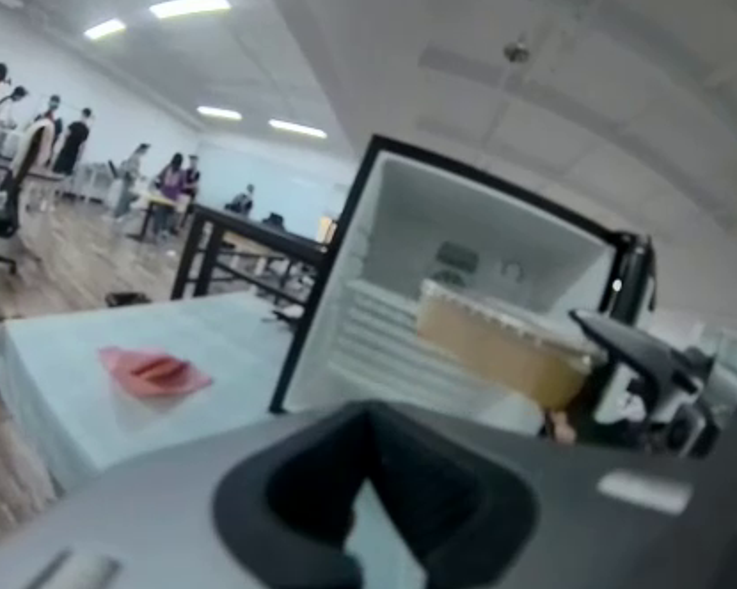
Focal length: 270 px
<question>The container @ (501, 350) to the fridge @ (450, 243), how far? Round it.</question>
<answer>Around 16 inches.</answer>
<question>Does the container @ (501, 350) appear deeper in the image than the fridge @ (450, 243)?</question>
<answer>No.</answer>
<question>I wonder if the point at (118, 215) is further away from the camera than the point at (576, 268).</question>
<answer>Yes.</answer>
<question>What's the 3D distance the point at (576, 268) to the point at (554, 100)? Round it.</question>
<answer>Around 115 inches.</answer>
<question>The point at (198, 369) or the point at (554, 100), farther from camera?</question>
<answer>The point at (554, 100).</answer>
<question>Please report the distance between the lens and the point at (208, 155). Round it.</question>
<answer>Around 170 inches.</answer>
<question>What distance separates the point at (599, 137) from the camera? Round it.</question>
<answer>Around 83 inches.</answer>
